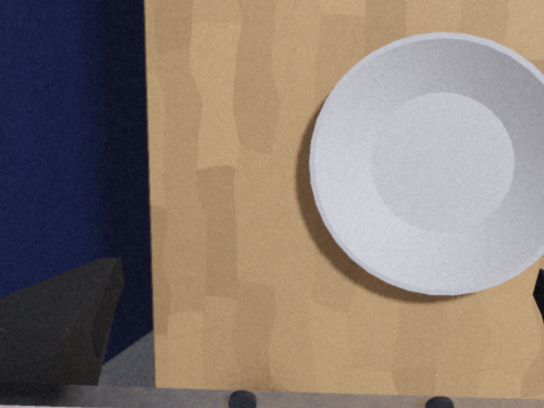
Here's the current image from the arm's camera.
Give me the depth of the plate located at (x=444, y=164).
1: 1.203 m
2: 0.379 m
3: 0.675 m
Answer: 2: 0.379 m
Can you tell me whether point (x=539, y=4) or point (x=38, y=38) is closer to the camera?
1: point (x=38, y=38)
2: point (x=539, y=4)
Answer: 2: point (x=539, y=4)
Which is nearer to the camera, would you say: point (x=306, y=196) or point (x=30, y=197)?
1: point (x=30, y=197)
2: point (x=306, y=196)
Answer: 2: point (x=306, y=196)
